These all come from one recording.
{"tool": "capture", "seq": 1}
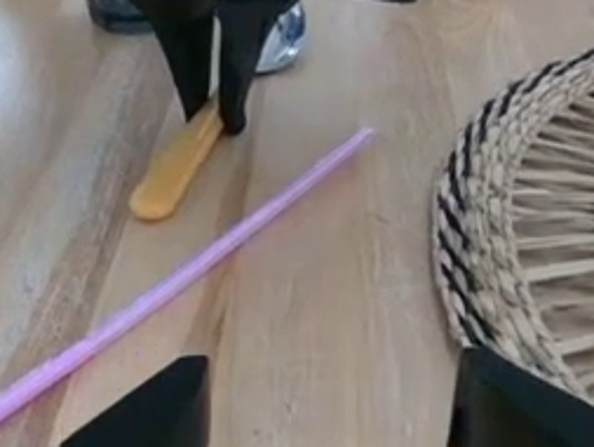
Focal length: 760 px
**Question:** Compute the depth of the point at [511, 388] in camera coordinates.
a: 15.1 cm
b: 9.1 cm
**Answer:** b

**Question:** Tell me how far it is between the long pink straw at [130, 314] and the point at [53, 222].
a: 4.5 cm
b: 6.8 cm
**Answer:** b

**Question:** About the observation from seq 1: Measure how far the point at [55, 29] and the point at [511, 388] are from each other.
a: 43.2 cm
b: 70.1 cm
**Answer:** a

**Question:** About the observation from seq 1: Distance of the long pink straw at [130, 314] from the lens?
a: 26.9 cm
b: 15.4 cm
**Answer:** a

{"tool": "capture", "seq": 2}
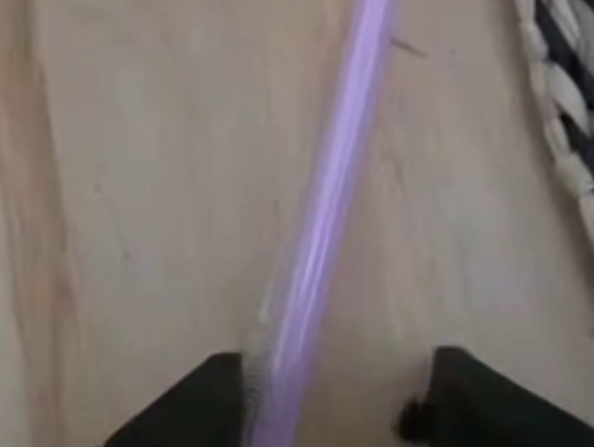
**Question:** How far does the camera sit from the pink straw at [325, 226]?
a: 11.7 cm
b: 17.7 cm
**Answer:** a

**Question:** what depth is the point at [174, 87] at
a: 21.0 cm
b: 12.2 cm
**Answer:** b

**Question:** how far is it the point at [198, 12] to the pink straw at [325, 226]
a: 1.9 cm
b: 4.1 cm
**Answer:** b

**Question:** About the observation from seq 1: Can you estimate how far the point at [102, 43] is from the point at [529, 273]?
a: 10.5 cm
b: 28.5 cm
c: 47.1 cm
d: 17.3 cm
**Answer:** b

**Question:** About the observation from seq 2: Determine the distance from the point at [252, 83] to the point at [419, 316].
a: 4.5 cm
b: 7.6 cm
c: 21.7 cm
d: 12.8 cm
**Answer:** a

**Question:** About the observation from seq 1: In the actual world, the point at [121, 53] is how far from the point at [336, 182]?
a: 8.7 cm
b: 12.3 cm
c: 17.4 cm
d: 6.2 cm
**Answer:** c

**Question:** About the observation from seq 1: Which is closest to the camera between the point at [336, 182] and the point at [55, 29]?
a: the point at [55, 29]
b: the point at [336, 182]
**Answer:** b

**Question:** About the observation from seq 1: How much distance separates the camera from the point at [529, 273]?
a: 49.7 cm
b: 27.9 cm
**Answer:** b

